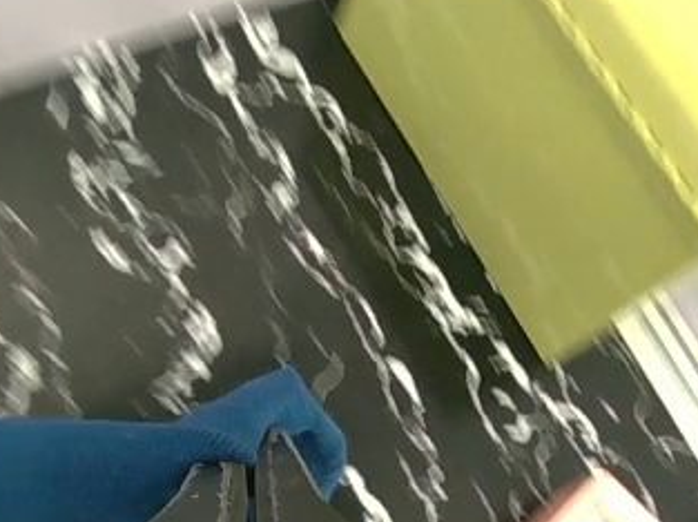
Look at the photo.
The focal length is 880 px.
Distance between the spot at pixel x=496, y=500 and the spot at pixel x=398, y=413 please
In cm, please. A rough figure will do. Just the number.
8
Please report the distance between the lens and the spot at pixel x=415, y=293. In cm, please. A rough figure will do. Just the number.
56
depth from camera for the spot at pixel x=398, y=413
In cm, please. A rough figure will do. Just the number.
53
camera to the spot at pixel x=130, y=16 distance pls
In cm, please. A rough figure will do. Just the number.
57
Tell me the distance between the spot at pixel x=224, y=92 and the spot at pixel x=415, y=293. In cm, please. A rough figure will do. Just the number.
19
When you look at this picture and think about how far things are from the camera, which would you say is nearer, the spot at pixel x=395, y=476 or the spot at pixel x=224, y=92?
spot at pixel x=395, y=476
